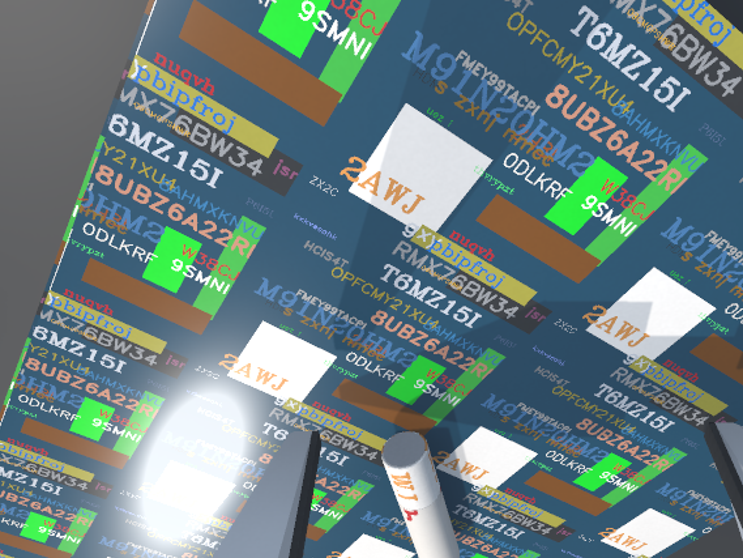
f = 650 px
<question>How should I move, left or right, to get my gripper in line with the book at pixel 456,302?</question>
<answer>left</answer>
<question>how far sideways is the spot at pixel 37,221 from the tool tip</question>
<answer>9.3 centimetres left to line up with the spot at pixel 37,221.</answer>
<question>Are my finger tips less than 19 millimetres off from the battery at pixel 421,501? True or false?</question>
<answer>False</answer>
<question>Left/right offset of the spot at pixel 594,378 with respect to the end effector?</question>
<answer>Probably 1.7 centimetres right.</answer>
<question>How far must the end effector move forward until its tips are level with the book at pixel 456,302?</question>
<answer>1.0 centimetres ahead.</answer>
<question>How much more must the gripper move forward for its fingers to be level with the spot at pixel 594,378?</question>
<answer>0.9 centimetres in the pointing direction.</answer>
